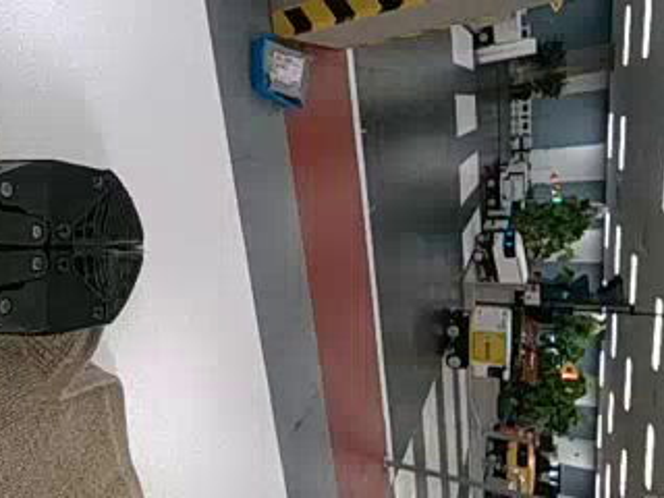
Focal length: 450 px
does the point at (x=229, y=113) sit further than 1 m away from the lens
True or false? -> True.
Which has more distance from the camera: the point at (x=403, y=250) or the point at (x=229, y=117)? -> The point at (x=403, y=250).
What is the true 3D distance from the point at (x=360, y=285) to the point at (x=229, y=117) in m? -> Roughly 1.5 m.
